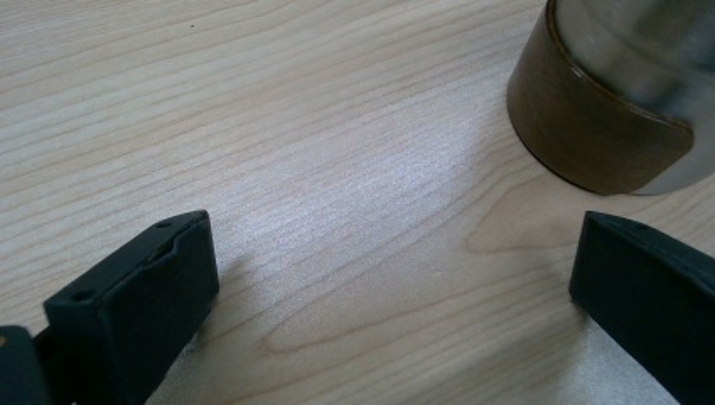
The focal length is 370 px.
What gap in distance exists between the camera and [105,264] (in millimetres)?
63

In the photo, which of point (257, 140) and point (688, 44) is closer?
point (688, 44)

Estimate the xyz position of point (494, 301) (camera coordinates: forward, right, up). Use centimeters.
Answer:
(9.6, 3.6, -2.6)

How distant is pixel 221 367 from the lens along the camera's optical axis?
89 mm

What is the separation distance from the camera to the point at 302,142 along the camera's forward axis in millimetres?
118

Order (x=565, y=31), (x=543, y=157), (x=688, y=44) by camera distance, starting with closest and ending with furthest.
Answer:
1. (x=688, y=44)
2. (x=565, y=31)
3. (x=543, y=157)

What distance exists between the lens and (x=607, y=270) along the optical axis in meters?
0.075

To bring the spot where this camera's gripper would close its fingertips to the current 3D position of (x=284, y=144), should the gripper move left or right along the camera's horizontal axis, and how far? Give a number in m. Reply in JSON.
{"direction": "left", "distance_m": 0.033}

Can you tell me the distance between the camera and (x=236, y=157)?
116 millimetres

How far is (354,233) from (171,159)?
0.208 ft

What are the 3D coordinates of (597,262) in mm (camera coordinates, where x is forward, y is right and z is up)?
(78, 51, -13)

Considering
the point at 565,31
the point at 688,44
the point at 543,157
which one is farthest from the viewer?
the point at 543,157

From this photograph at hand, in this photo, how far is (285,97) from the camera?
12.7 centimetres

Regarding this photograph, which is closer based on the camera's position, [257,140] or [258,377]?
[258,377]

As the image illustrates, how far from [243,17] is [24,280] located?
114 mm

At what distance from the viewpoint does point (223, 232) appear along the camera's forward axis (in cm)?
10.5

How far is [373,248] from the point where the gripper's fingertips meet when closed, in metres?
0.013

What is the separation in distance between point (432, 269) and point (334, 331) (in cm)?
3.1

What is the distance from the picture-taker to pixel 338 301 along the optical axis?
0.316 feet

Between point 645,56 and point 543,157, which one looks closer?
point 645,56

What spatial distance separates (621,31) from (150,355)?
113mm

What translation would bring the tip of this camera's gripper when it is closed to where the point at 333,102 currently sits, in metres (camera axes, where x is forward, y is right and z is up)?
(0.012, -0.018, 0.042)

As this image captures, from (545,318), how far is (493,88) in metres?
0.078

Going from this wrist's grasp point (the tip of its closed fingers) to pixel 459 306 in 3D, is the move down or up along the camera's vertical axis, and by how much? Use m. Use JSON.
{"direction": "down", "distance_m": 0.020}

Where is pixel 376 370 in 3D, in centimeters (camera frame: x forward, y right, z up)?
(8.9, 0.5, -4.1)

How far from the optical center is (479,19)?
14.5 centimetres

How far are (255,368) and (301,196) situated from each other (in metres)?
0.048
